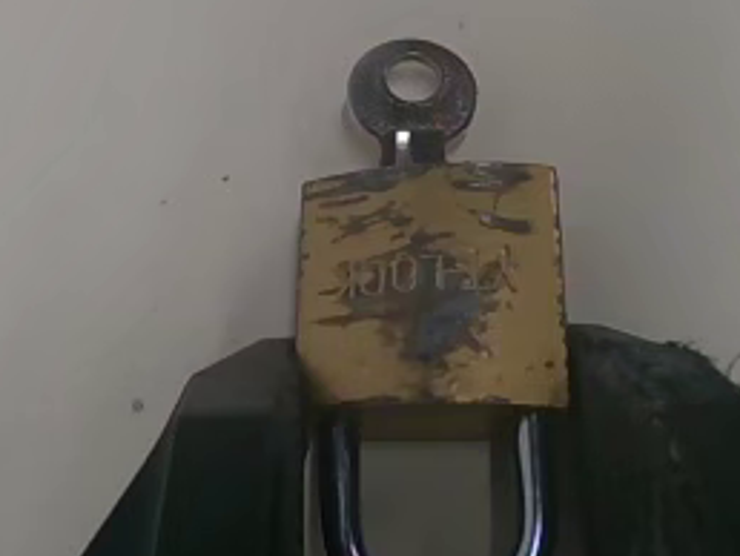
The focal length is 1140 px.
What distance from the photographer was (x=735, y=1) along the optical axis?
0.116 m

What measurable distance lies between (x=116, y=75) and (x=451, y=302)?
5.1cm

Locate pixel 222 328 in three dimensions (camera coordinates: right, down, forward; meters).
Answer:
(-0.015, 0.005, 0.111)

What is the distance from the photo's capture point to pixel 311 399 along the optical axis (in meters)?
0.093

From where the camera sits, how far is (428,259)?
96mm

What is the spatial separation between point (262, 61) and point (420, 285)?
0.126ft

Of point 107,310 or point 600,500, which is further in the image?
point 107,310

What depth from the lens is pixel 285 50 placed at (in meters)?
0.121

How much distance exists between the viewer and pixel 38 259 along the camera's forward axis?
115mm

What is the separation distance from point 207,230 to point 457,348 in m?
0.034

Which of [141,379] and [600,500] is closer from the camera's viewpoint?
[600,500]

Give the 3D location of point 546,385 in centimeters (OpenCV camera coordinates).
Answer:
(1.4, 0.9, 9.1)

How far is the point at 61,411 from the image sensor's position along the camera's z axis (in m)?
0.108

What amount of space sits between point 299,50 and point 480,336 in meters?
0.044

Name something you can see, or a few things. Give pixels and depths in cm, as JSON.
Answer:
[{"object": "scratched brass padlock", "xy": [428, 285], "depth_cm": 9.5}, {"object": "silvery round-headed key", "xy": [411, 96], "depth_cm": 10.9}]

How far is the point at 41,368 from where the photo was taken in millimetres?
110

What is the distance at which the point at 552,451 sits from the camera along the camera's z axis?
9.4 cm
